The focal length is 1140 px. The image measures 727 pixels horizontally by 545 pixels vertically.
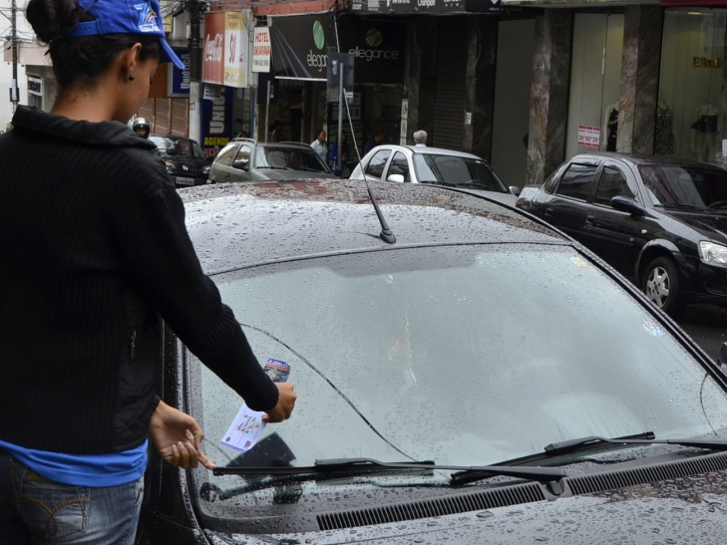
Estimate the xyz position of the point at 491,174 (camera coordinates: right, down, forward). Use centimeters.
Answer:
(195, -149, 1734)

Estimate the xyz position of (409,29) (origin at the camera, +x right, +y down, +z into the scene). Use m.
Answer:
(1.07, -5.70, 26.60)

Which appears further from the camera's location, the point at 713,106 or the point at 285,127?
the point at 285,127

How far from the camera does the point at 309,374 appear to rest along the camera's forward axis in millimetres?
2902

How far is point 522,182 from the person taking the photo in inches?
980

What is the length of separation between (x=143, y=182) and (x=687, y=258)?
10018 mm

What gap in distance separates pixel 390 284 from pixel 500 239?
1.57 feet

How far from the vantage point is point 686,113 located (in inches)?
733

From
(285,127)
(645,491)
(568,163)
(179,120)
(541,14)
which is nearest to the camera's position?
(645,491)

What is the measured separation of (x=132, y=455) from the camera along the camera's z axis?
7.20ft

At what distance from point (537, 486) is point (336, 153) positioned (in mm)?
26349

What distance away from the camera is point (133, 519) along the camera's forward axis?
7.32 ft

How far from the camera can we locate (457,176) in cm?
1701

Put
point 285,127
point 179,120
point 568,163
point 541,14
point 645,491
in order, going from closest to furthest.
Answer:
point 645,491, point 568,163, point 541,14, point 285,127, point 179,120

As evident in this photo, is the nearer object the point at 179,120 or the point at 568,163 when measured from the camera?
the point at 568,163

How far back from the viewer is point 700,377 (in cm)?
332

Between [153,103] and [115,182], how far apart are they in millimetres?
44742

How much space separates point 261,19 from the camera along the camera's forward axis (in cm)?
3176

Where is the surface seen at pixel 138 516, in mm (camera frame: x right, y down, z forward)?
(-450, 488, 2281)

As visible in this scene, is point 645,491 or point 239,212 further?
point 239,212

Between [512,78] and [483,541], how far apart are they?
75.2 feet

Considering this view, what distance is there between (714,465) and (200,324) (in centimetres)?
138

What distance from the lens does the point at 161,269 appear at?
6.97 feet
